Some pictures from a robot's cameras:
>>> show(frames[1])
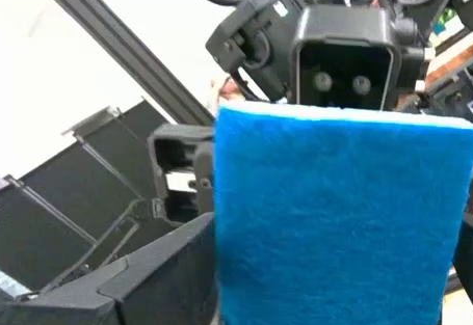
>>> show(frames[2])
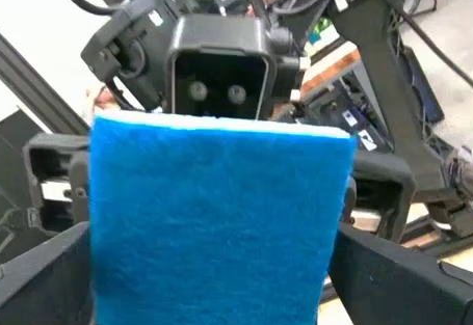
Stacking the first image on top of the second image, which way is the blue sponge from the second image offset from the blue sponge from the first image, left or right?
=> Left
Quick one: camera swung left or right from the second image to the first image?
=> Left
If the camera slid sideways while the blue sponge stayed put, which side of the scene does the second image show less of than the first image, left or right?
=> Left
